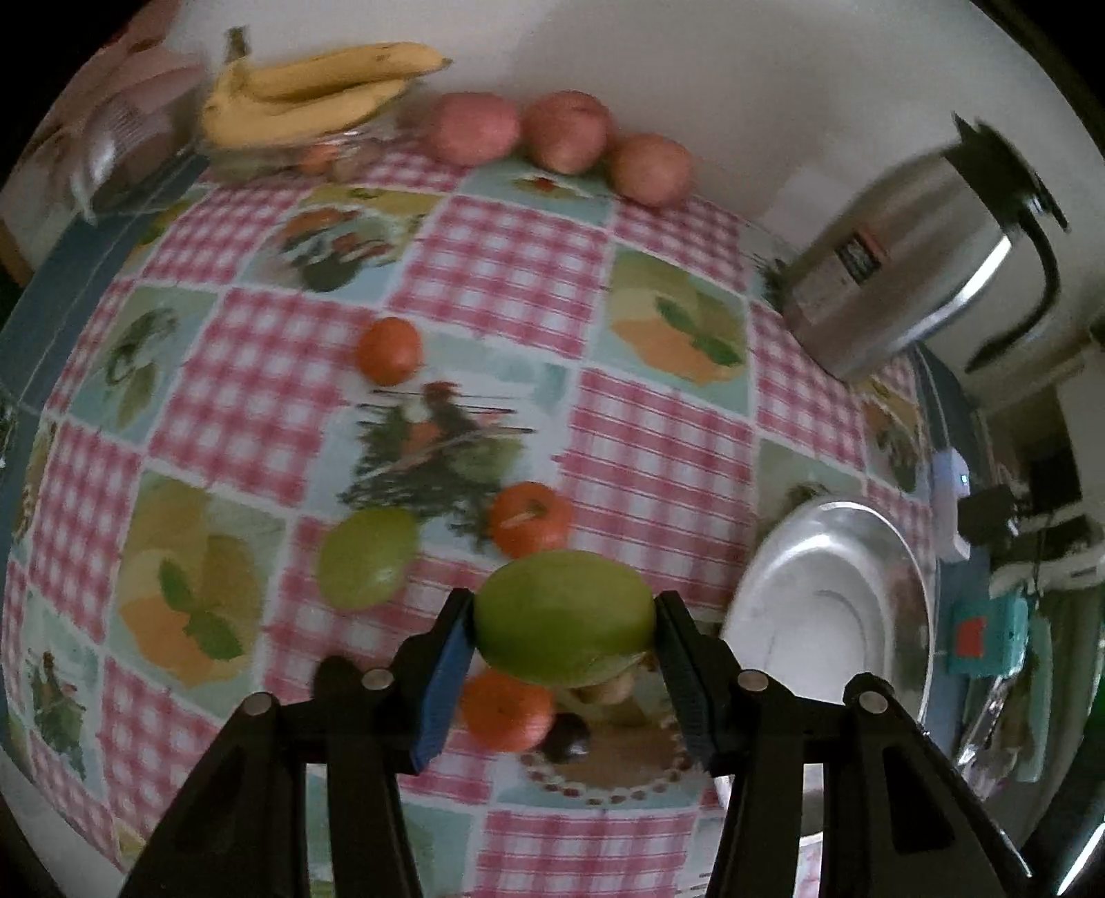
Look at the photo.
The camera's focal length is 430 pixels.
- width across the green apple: 4.5 centimeters.
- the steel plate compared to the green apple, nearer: The green apple.
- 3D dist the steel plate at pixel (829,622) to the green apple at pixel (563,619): 24.1 centimeters.
